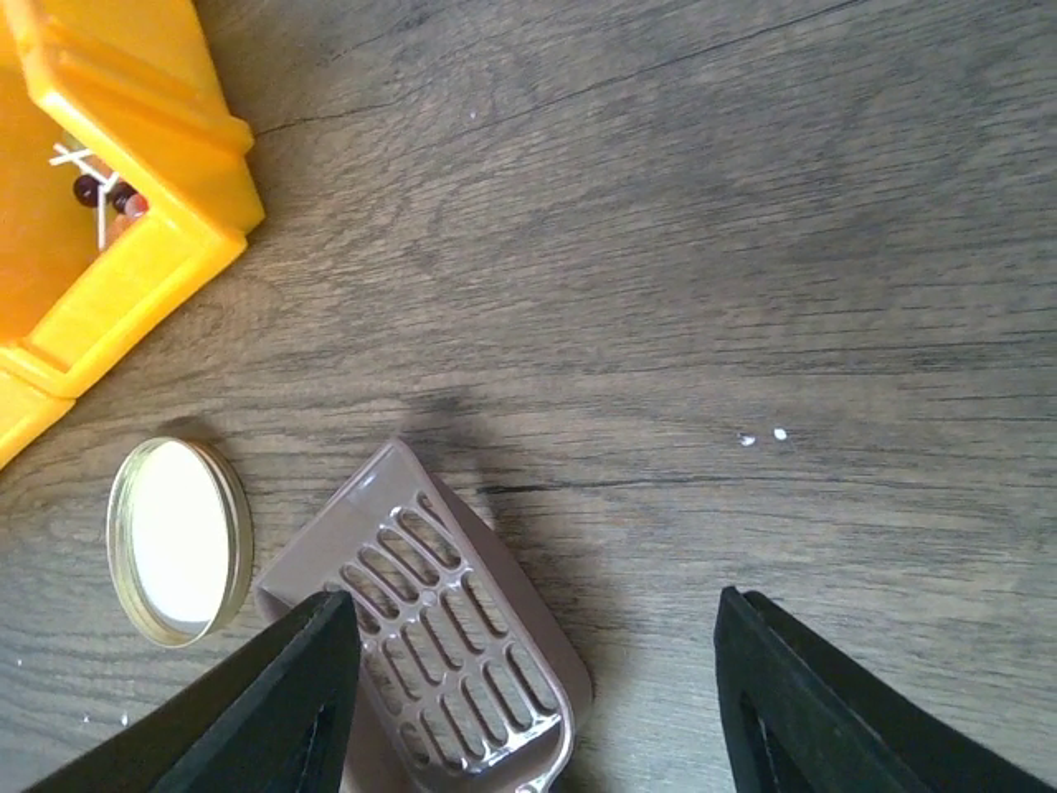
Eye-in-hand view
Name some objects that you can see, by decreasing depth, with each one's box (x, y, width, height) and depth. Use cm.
dark red bead: [73, 173, 28, 35]; 28.0 cm
round metal lid: [107, 438, 146, 210]; 27.0 cm
yellow plastic bin: [0, 0, 263, 468]; 20.2 cm
gray plastic basket: [254, 439, 337, 354]; 19.9 cm

